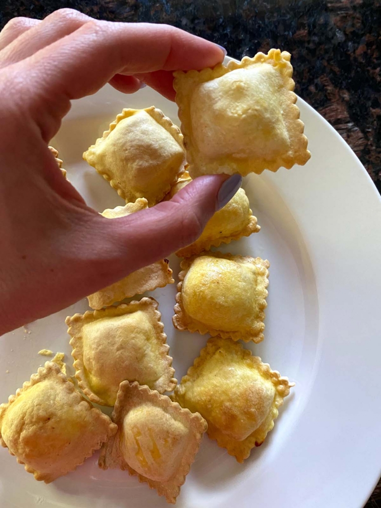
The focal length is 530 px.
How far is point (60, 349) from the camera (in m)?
0.240
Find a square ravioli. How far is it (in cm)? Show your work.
Location: (241, 116)
Endpoints: (179, 117), (298, 115)
Apparent size = √((298 − 179)² + (117 − 115)²) = 119 px
Real size ≈ 4.4 cm
Depth = focal length × real size / apparent size = 530 × 4.4 / 119 = 19.6 cm
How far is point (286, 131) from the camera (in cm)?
19.5
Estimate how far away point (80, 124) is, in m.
0.251
